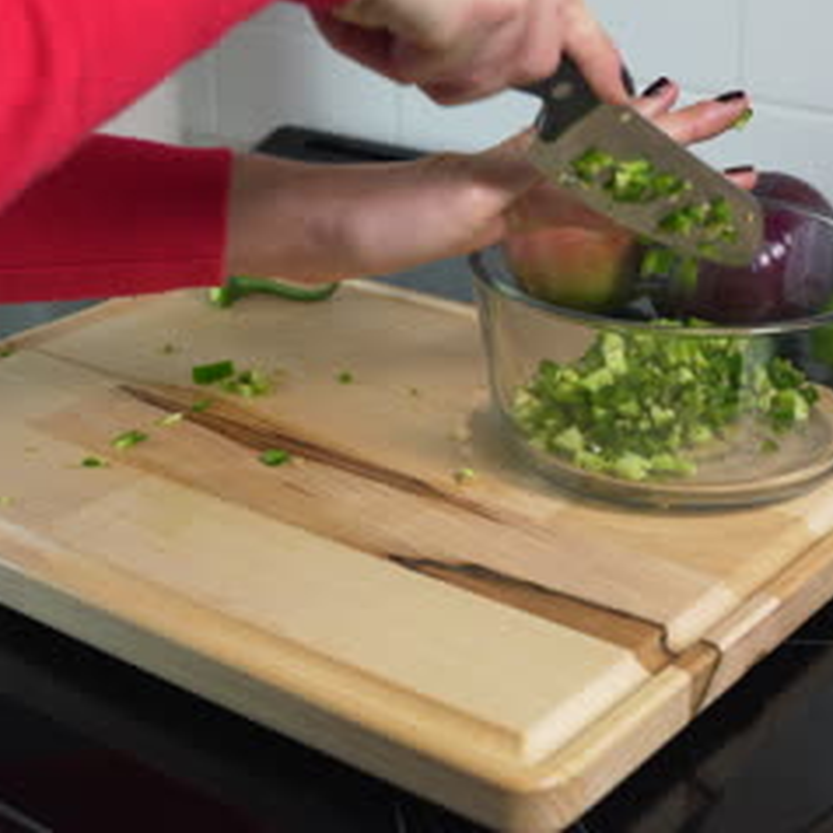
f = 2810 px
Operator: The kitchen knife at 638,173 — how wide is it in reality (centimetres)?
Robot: 4 cm
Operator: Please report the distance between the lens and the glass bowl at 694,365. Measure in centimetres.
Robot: 115 cm
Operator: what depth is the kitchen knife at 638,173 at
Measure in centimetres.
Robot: 114 cm
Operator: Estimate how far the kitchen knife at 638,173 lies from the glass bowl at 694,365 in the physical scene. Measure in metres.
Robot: 0.08 m
